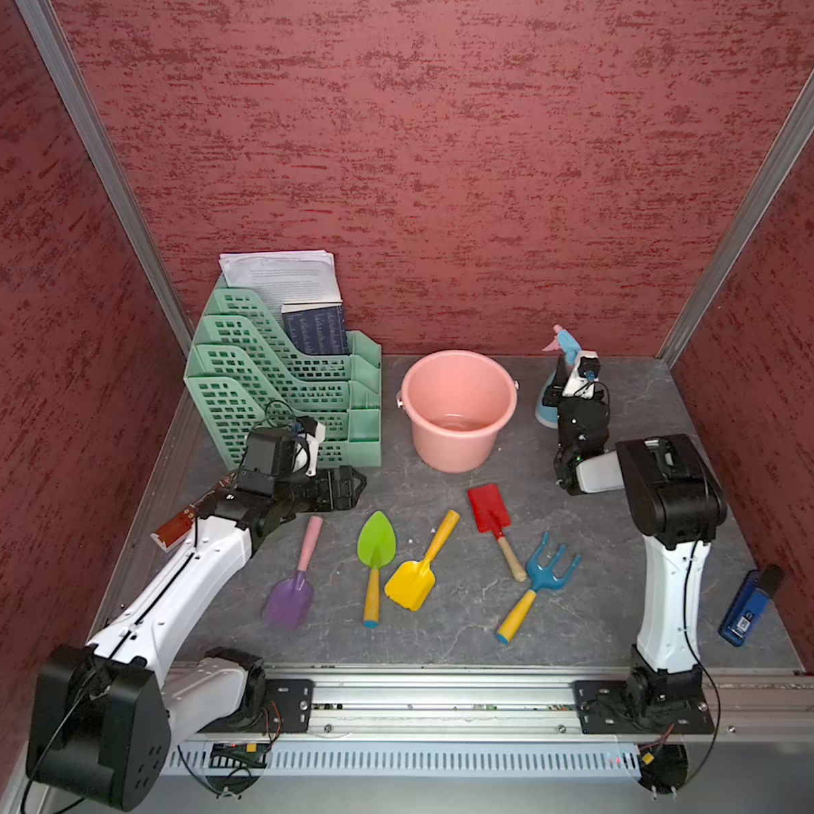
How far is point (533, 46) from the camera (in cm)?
74.8
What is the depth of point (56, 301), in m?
0.779
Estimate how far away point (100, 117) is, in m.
0.833
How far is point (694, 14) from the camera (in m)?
0.722
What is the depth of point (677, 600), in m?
0.621
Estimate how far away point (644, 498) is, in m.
0.605
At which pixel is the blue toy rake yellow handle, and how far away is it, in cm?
(542, 579), 88.6 cm
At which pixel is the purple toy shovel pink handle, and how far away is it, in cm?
(285, 603), 85.0 cm
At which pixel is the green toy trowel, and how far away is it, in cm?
(376, 537), 92.7 cm
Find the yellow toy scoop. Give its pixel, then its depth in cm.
(410, 585), 86.9 cm
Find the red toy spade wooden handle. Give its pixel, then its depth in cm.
(492, 515), 96.2 cm
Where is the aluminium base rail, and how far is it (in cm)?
(394, 707), 77.1 cm
